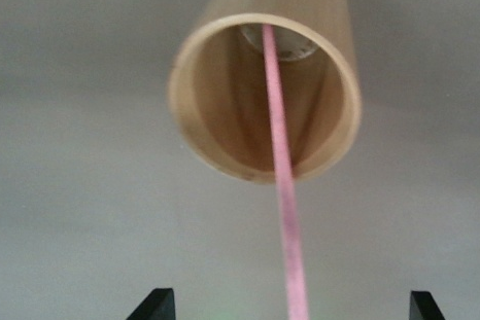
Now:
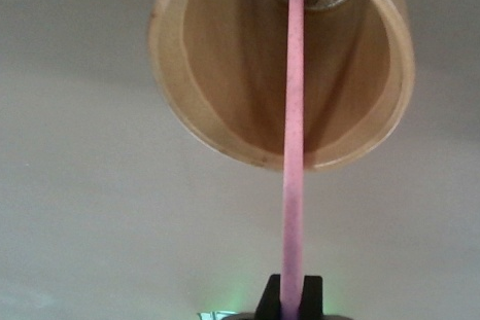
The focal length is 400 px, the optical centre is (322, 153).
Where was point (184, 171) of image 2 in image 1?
[174, 206]
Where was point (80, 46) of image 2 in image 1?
[86, 96]
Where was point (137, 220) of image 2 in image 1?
[126, 258]
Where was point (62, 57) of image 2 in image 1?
[68, 105]
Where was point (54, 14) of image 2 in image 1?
[65, 70]
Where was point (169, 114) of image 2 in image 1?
[162, 154]
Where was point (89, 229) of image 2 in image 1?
[77, 270]
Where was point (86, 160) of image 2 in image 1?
[81, 199]
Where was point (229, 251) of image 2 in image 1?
[214, 285]
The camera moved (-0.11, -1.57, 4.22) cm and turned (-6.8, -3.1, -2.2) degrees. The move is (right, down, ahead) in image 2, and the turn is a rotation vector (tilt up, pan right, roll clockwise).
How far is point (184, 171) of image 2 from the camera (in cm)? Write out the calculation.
In image 1: (174, 206)
Lens distortion: small
With the camera's turn undone = (174, 206) rotated by (6.8, 3.1, 2.2) degrees = (198, 153)
Disparity in y = 153 − 171 = -18 px
Pixels from centre = 153 − 153 = 0 px
Depth = (focal length × move down − pixels from centre × move ahead) / disparity = (400 × (-1.57) − 0 × 4.22) / (-18) = (-628 − 0) / (-18) = -628 / (-18) = 34.9 cm
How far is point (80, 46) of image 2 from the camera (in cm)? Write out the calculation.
In image 1: (86, 96)
Lens distortion: small
With the camera's turn undone = (86, 96) rotated by (6.8, 3.1, 2.2) degrees = (112, 40)
Disparity in x = 112 − 80 = 32 px
Pixels from centre = 112 − 322 = -210 px
Depth = (focal length × move right − pixels from centre × move ahead) / disparity = (400 × (-0.11) − (-210) × 4.22) / 32 = (-44 − (-886.2)) / 32 = 842.2 / 32 = 26.3 cm
